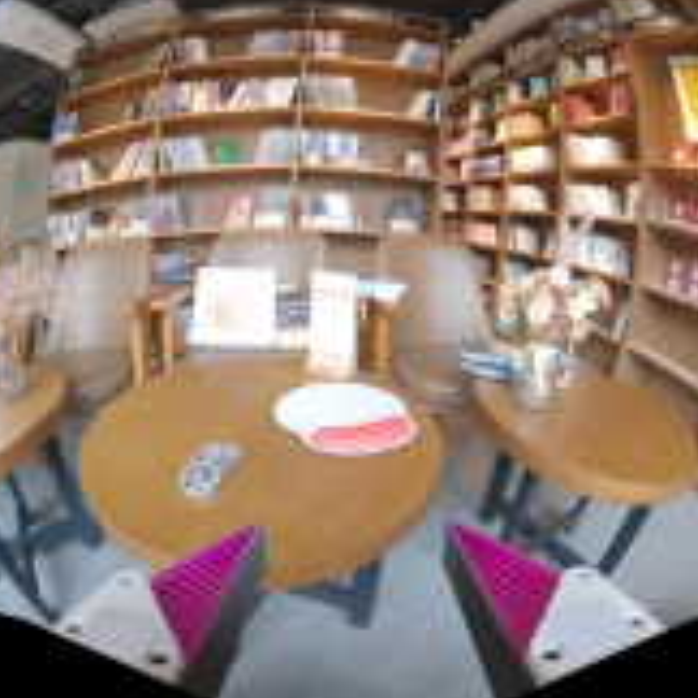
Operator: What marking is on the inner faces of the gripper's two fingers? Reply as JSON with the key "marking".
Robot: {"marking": "parallel stripes"}
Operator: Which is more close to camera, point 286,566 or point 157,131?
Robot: Point 286,566.
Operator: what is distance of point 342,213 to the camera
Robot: ~2180 mm.
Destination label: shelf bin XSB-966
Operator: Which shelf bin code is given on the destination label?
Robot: The destination label gives shelf bin XSB-966.
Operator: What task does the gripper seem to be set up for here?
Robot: Probably moving the mouse onto the mat
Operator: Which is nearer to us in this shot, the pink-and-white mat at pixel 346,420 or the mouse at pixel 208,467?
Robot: The mouse.
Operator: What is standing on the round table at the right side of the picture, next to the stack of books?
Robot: A vase of flowers
